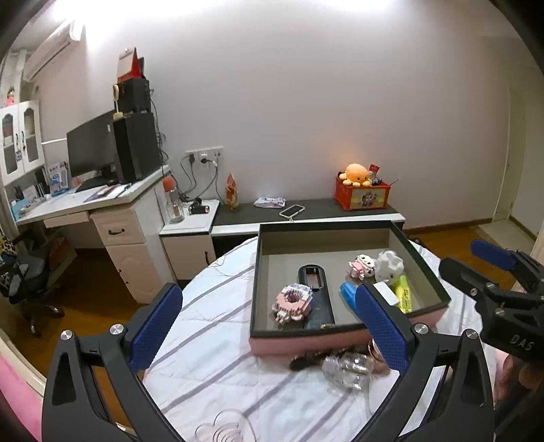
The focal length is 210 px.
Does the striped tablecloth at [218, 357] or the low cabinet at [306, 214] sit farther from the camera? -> the low cabinet
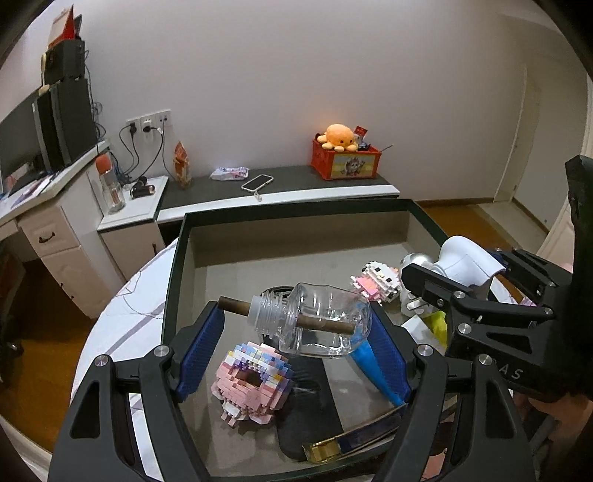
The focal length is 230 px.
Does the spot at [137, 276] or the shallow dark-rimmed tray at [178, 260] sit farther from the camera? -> the spot at [137, 276]
